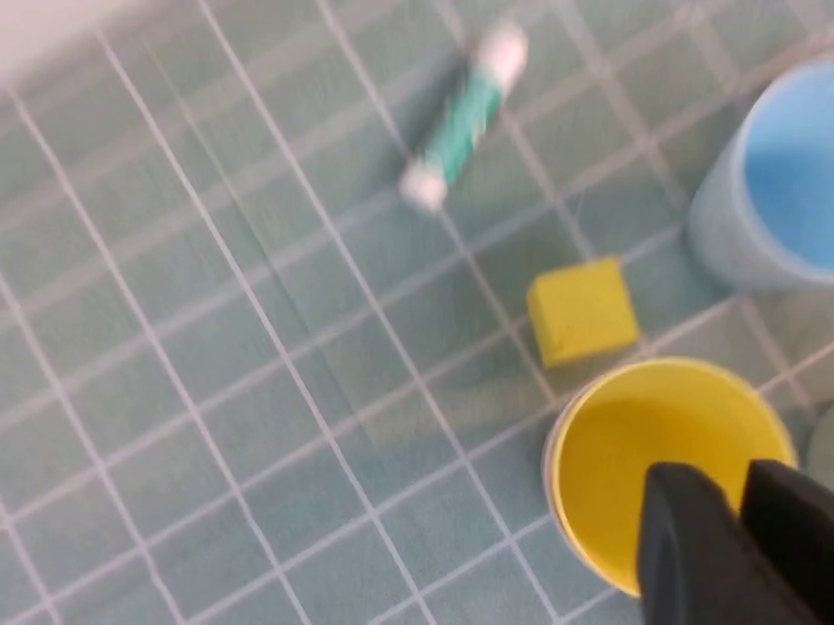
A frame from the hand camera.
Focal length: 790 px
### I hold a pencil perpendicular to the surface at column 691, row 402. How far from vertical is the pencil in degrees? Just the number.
81

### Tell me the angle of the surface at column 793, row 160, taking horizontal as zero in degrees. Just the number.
83

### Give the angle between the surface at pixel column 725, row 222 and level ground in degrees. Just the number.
83

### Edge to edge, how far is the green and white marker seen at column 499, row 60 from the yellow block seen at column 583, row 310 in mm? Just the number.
54

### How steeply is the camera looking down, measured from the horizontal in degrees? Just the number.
84

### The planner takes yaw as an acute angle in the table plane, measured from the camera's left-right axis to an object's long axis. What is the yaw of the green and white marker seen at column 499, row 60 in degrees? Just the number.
61

